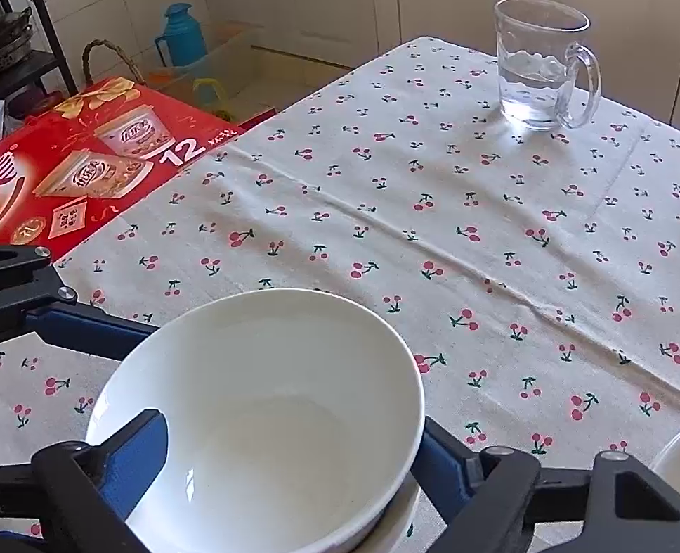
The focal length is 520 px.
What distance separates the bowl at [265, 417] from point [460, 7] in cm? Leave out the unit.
124.1
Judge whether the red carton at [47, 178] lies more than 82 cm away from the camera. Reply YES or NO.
NO
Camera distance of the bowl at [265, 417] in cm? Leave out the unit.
17.1
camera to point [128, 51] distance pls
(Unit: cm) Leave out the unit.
154.9
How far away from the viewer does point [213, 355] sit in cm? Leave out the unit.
17.3
